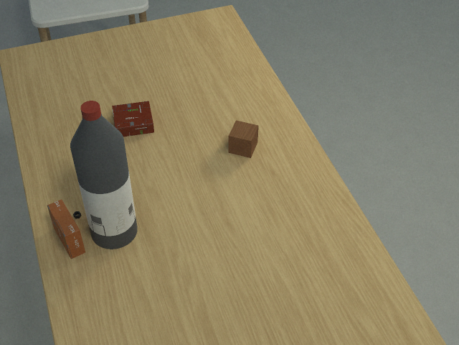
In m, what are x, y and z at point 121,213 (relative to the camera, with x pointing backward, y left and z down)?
(-1.194, 0.191, 0.073)

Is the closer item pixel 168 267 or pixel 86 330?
pixel 86 330

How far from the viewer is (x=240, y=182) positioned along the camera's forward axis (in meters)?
1.368

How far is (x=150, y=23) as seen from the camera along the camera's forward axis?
1746 mm

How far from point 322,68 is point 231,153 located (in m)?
1.712

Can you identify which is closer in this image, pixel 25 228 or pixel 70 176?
pixel 70 176

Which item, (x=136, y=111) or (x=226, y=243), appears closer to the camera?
(x=226, y=243)

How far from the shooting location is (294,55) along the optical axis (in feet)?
10.155

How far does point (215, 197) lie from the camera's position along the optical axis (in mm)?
1342

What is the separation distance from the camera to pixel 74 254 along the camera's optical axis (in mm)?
1234

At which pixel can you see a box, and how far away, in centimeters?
(66, 228), 119.9 centimeters

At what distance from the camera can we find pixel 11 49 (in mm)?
1669

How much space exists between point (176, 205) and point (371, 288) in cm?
40.3

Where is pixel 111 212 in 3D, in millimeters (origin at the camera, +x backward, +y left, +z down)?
(-1178, 206, 69)

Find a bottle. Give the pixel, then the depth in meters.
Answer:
(104, 179), 1.116 meters

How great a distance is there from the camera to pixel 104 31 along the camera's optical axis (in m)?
1.720

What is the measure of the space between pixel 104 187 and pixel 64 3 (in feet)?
5.335

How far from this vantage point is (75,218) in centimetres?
130.1

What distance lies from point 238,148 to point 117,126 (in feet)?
0.863
